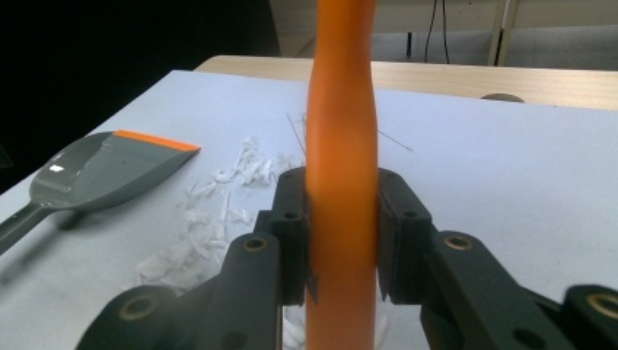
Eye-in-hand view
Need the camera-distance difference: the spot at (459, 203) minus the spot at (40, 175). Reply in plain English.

Approximately -4.8 in.

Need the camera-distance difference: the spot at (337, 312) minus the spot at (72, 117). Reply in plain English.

Approximately -27.0 in.

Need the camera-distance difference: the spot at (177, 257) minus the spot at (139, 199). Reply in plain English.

Approximately -2.8 in.

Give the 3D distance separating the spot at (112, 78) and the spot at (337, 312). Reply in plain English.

I'd say 38.8 in.

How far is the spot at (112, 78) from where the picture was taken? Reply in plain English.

Close to 33.7 in.

